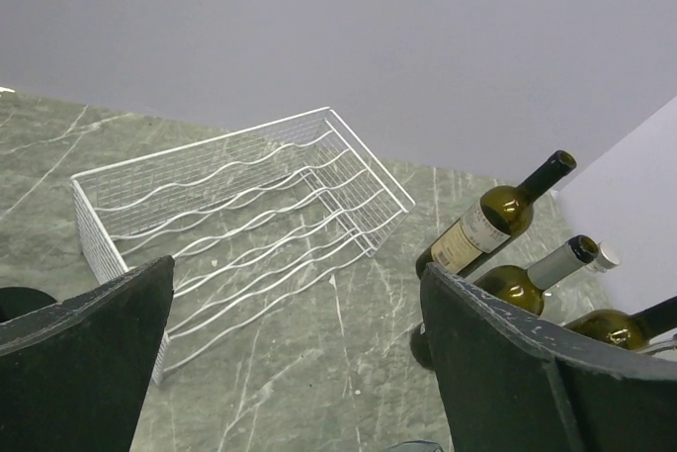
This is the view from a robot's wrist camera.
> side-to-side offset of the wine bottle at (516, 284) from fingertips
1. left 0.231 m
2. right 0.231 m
2
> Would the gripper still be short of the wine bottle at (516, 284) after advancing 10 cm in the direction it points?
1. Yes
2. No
1
